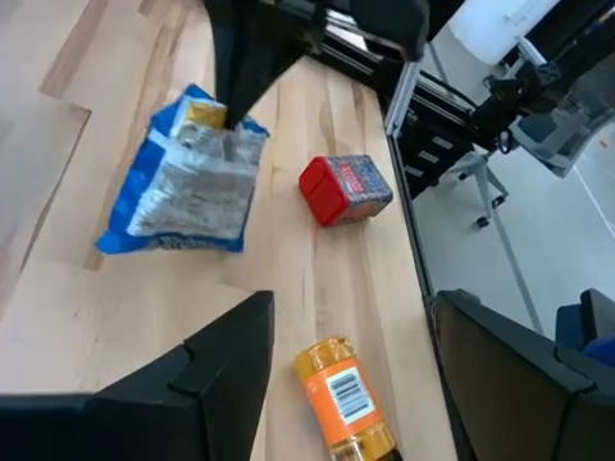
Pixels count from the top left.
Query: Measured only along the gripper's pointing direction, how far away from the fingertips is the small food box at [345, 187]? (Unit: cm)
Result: 31.5 centimetres forward.
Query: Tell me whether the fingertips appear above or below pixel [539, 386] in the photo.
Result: Above.
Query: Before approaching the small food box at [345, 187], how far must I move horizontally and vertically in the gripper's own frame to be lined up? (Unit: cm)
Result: 1.3 centimetres right, then 4.4 centimetres down.
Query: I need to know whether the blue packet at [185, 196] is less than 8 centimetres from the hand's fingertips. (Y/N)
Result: N
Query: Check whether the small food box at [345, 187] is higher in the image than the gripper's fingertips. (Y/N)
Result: Y.
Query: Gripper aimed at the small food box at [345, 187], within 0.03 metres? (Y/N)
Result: N
